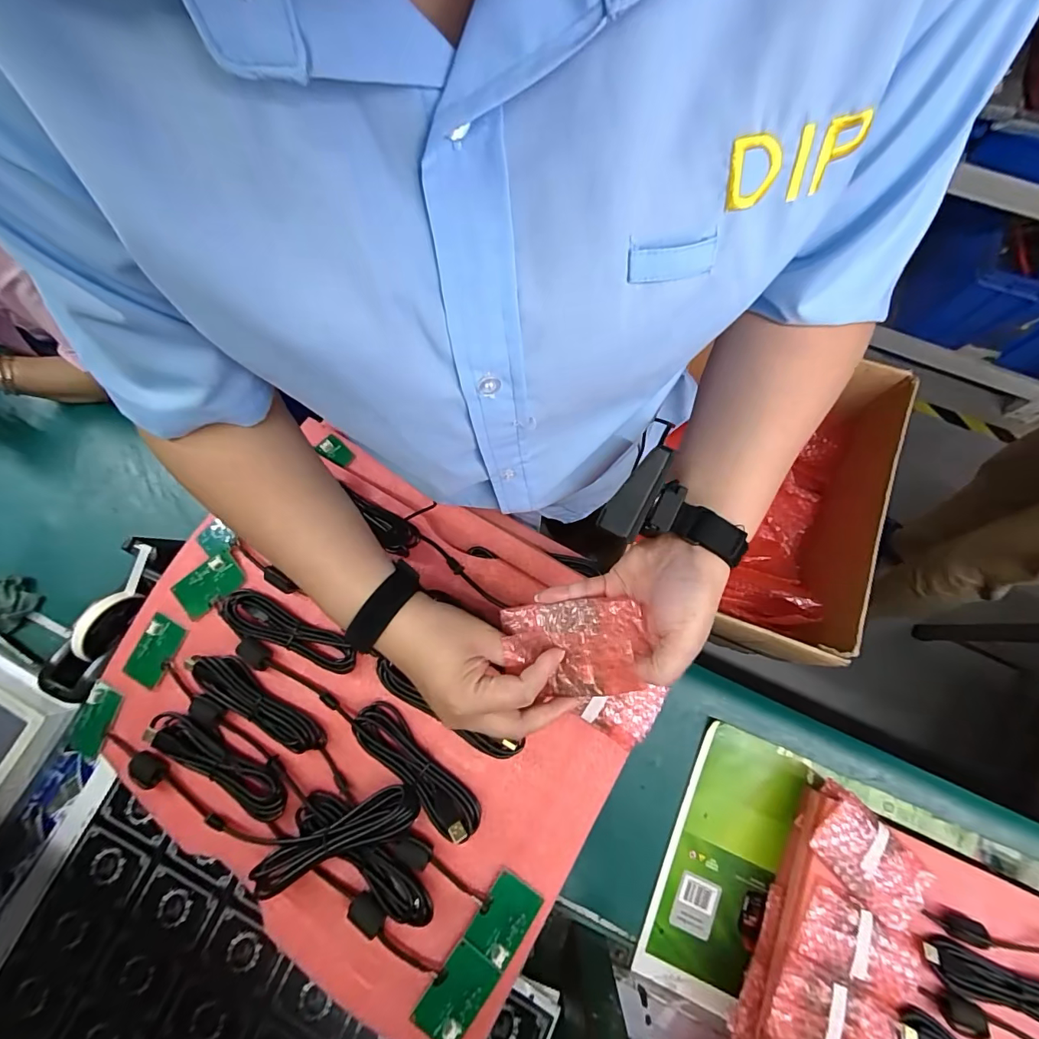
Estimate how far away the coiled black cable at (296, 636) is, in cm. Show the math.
Endpoints: (219, 604), (357, 656)
Physical span ≈ 14.9 cm
Span in pixels = sqrt((357 - 219)^2 + (656 - 604)^2) = 147 px
Focal length ≈ 450 px
Depth = focal length * physical span / span in pixels = 450 * 14.9 / 147 = 45.6 cm
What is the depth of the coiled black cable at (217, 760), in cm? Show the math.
Endpoints: (156, 717), (285, 807)
Physical span ≈ 14.9 cm
Span in pixels = sqrt((285 - 156)^2 + (807 - 717)^2) = 157 px
Depth = focal length * physical span / span in pixels = 450 * 14.9 / 157 = 42.7 cm
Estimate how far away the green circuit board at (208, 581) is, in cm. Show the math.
Endpoints: (180, 606), (237, 562)
Physical span ≈ 7.6 cm
Span in pixels = sqrt((237 - 180)^2 + (606 - 562)^2) = 72 px
Depth = focal length * physical span / span in pixels = 450 * 7.6 / 72 = 47.5 cm
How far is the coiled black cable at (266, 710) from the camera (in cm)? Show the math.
Endpoints: (194, 657), (322, 749)
Physical span ≈ 15.2 cm
Span in pixels = sqrt((322 - 194)^2 + (749 - 657)^2) = 158 px
Depth = focal length * physical span / span in pixels = 450 * 15.2 / 158 = 43.3 cm
